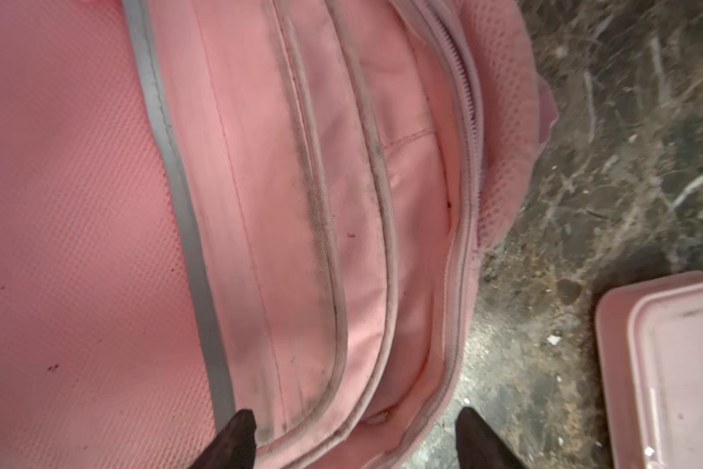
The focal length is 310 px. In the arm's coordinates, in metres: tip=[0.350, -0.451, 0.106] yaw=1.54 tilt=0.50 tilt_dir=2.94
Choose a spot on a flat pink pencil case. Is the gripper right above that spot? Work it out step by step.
Flat pink pencil case: pixel (691, 401)
Going straight down, the gripper lands at: (342, 382)
Error right in the picture ≈ 0.200 m
Error up in the picture ≈ -0.028 m
Picture right, in the arm's axes = (cos(yaw), sin(yaw)) = (cos(1.54), sin(1.54)) = (0.031, 1.000)
Picture up, in the arm's axes = (-sin(yaw), cos(yaw)) = (-1.000, 0.031)
Move = error right × picture right + error up × picture up = 0.200 × (0.031, 1.000) + (-0.028) × (-1.000, 0.031) = (0.034, 0.199) m
New position = tip + move = (0.350, -0.451) + (0.034, 0.199) = (0.384, -0.252) m
Distance to move = √(0.034² + 0.199²) = 0.202 m
Lined up (within 0.02 m)? 0.202 ≥ 0.02, so no
